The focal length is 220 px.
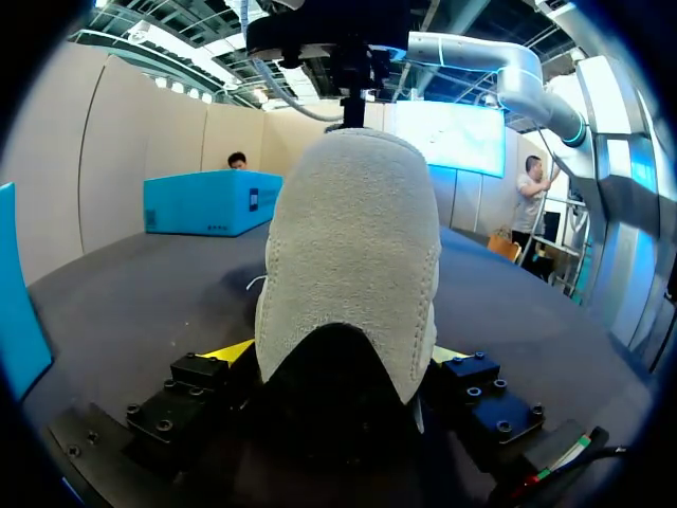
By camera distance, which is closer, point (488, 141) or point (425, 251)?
point (425, 251)

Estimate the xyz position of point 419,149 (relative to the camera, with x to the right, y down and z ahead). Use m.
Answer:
(0.755, -0.999, 1.773)

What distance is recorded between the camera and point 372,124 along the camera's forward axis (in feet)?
6.953

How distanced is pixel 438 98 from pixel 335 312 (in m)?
4.793

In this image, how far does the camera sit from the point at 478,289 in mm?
266

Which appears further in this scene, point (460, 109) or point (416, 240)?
point (460, 109)

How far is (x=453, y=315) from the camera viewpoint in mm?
201

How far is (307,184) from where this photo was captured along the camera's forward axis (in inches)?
2.70

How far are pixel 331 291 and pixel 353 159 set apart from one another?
1.66 inches

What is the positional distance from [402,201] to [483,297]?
0.833ft

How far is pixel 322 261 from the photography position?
66mm

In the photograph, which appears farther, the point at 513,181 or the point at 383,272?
the point at 513,181

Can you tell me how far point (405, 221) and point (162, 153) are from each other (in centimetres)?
230.9

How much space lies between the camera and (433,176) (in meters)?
2.017

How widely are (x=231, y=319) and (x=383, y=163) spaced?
0.553 ft

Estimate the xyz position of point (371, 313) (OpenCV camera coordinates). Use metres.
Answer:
(0.010, 0.016, 0.064)

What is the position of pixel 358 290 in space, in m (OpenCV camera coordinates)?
(0.006, 0.009, 0.064)

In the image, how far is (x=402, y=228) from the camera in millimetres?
65

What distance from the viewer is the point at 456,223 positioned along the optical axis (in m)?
2.039

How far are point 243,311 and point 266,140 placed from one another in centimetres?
277.0

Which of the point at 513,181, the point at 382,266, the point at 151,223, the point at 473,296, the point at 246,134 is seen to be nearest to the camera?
the point at 382,266

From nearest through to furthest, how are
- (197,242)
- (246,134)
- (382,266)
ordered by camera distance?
(382,266) < (197,242) < (246,134)

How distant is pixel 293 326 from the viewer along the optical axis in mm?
67
